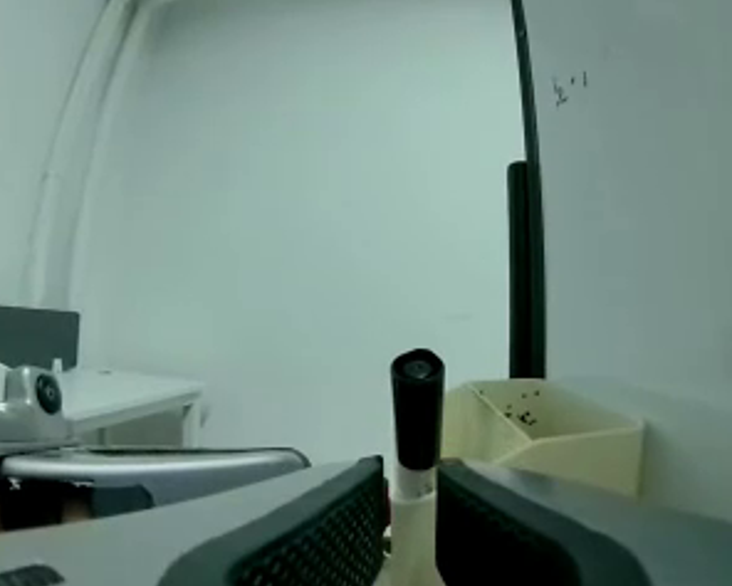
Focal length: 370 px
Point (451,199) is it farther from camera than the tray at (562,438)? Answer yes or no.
yes
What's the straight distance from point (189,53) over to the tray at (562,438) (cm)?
about 245.0 cm
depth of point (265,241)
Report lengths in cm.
about 167.7 cm
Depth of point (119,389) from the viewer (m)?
about 1.320 m
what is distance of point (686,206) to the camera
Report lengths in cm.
about 11.0 cm
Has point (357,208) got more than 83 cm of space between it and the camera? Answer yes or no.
yes
